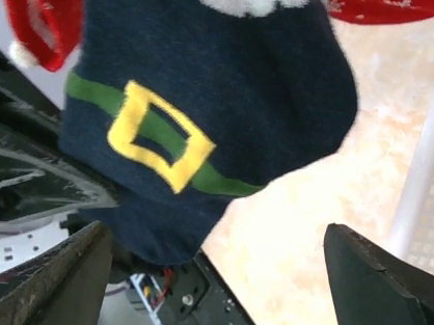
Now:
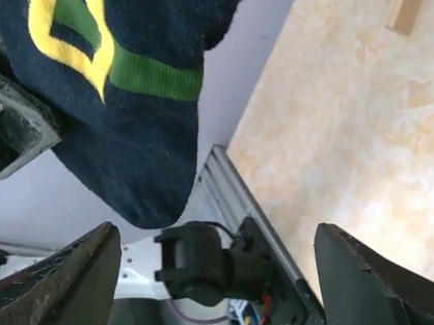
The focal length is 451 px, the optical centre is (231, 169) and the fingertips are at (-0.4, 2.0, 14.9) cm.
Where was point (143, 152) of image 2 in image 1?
[175, 209]
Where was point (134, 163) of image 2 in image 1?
[159, 214]
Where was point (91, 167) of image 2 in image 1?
[110, 214]
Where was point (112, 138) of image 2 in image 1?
[150, 199]
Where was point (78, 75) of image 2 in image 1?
[152, 172]
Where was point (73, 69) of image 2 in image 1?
[147, 166]
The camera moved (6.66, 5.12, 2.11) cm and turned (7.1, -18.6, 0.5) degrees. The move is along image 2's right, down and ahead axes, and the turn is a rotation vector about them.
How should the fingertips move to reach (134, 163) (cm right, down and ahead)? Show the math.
Same point in image 1: (159, 214)
Lens distortion: small
Corrected for the turn = (159, 214) rotated by (-7.1, 18.6, -0.5) degrees = (308, 272)
Disparity in x = 308 − 134 = 174 px
Pixels from centre = 308 − 231 = 77 px
Depth = (focal length × move right − pixels from centre × move ahead) ÷ disparity = (451 × 6.66 − 77 × 2.11) ÷ 174 = (3003.66 − 162.47) ÷ 174 = 2841.19 ÷ 174 = 16.3 cm
Right of the camera = (x − centre x) × depth ÷ focal length = (134 − 231) × 16.3 ÷ 451 = -3.5 cm
Down from the camera = (y − centre y) × depth ÷ focal length = (163 − 169) × 16.3 ÷ 451 = -0.2 cm
Offset = (right, down, depth) − fingertips = (-3.5, -0.2, 16.3) − (-0.4, 2.0, 14.9) = (-3.1, -2.2, 1.4) cm
Between the fingers? no
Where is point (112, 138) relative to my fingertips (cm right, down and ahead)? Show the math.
Same point in image 1: (150, 199)
Lens distortion: small
Corrected for the turn = (150, 199) rotated by (-7.1, 18.6, -0.5) degrees = (298, 256)
Disparity in x = 298 − 112 = 186 px
Pixels from centre = 298 − 231 = 67 px
Depth = (focal length × move right − pixels from centre × move ahead) ÷ disparity = (451 × 6.66 − 67 × 2.11) ÷ 186 = (3003.66 − 141.37) ÷ 186 = 2862.29 ÷ 186 = 15.4 cm
Right of the camera = (x − centre x) × depth ÷ focal length = (112 − 231) × 15.4 ÷ 451 = -4.1 cm
Down from the camera = (y − centre y) × depth ÷ focal length = (138 − 169) × 15.4 ÷ 451 = -1.1 cm
Offset = (right, down, depth) − fingertips = (-4.1, -1.1, 15.4) − (-0.4, 2.0, 14.9) = (-3.7, -3.1, 0.5) cm
Between the fingers? no
